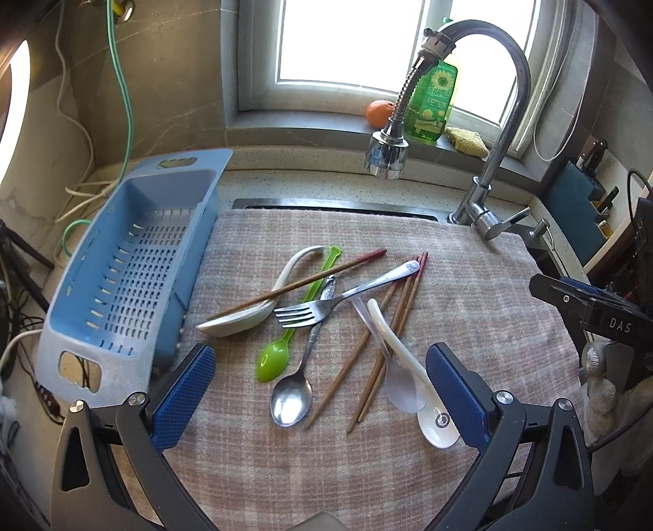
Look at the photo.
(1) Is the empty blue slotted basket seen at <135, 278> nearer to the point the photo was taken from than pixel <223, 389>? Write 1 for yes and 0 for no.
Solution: 0
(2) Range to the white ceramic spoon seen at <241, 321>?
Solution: approximately 180 millimetres
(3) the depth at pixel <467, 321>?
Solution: approximately 219 millimetres
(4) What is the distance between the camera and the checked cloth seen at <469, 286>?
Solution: approximately 248 millimetres
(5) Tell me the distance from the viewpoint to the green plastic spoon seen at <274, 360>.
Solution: approximately 172 millimetres
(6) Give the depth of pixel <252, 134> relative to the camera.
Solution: approximately 435 millimetres
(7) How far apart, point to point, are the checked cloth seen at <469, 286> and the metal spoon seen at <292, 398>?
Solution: approximately 220 millimetres
